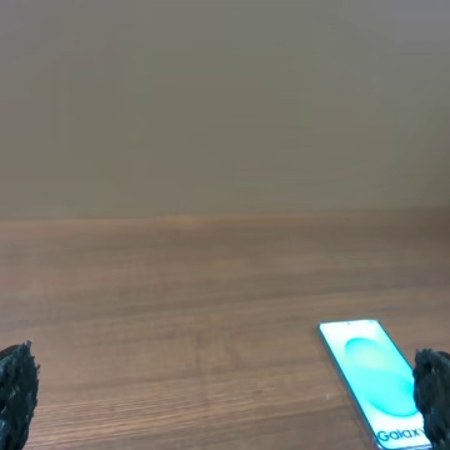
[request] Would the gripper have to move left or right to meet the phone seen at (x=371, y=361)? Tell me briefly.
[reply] My answer: right.
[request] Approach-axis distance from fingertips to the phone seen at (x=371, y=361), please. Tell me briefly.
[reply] Close to 21.8 cm.
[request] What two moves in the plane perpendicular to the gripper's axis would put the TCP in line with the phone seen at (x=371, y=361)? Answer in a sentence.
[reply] Shift 13.1 cm to the right and 21.2 cm down.
